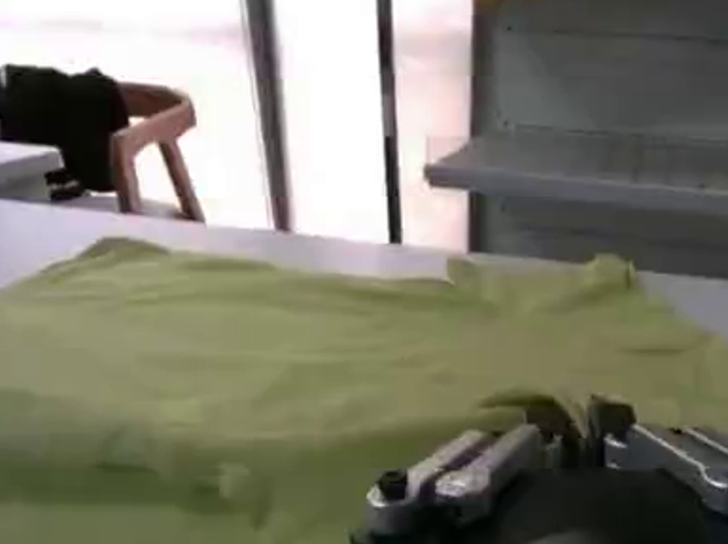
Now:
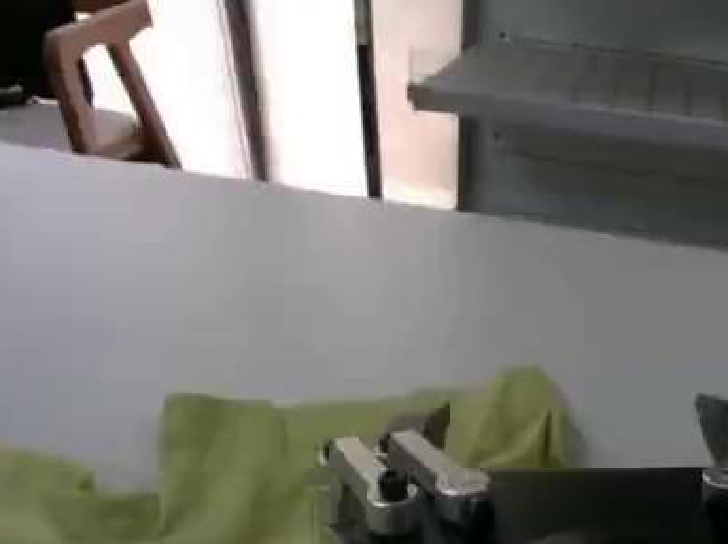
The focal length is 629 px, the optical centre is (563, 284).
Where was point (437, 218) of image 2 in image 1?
[453, 257]
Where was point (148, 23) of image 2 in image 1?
[193, 124]
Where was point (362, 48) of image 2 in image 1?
[387, 138]
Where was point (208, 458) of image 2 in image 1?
[315, 398]
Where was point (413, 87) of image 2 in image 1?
[428, 168]
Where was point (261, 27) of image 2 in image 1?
[290, 123]
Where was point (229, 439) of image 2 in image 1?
[327, 389]
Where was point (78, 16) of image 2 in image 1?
[133, 120]
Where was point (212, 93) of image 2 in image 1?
[243, 182]
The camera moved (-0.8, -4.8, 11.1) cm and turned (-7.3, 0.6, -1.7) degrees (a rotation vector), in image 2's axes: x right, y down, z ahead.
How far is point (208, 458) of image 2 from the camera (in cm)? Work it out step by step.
Same point in image 1: (315, 398)
Lens distortion: small
With the camera's turn undone = (315, 398) rotated by (7.3, -0.6, 1.7) degrees = (309, 310)
Parallax in y = 310 - 458 = -148 px
Pixels from centre = 310 - 284 = 26 px
Depth = (focal length × move down - pixels from centre × move ahead) / parallax = (629 × (-4.8) - 26 × 11.1) / (-148) = (-3019.2 - 288.6) / (-148) = -3307.8 / (-148) = 22.4 cm
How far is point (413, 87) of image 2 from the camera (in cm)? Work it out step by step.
Same point in image 1: (428, 168)
Lens distortion: small
With the camera's turn undone = (428, 168) rotated by (7.3, -0.6, 1.7) degrees = (421, 78)
Parallax in y = 78 - 87 = -9 px, too small to triangulate
Depth by eye ≈ 94.4 cm
